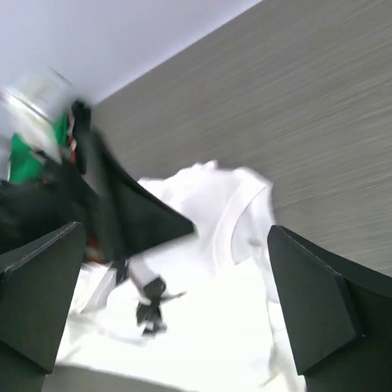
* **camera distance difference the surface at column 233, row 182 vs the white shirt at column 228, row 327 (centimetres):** 7.2
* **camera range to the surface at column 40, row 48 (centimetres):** 67.8
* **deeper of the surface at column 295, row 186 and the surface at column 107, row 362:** surface at column 107, row 362
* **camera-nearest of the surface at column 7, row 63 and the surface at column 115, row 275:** surface at column 115, row 275
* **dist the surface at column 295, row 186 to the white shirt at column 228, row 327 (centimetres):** 21.3
